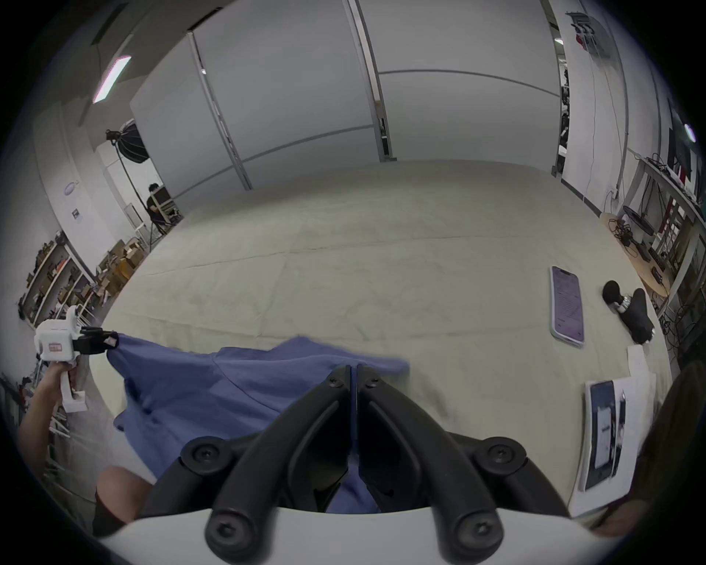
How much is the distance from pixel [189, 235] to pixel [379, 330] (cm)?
About 94.7 centimeters apart.

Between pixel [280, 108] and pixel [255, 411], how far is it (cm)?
Estimated: 143.3 centimeters.

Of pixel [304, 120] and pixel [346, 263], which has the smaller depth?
I'd say pixel [346, 263].

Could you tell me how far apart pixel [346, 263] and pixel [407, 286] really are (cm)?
Roughly 12.5 centimeters.

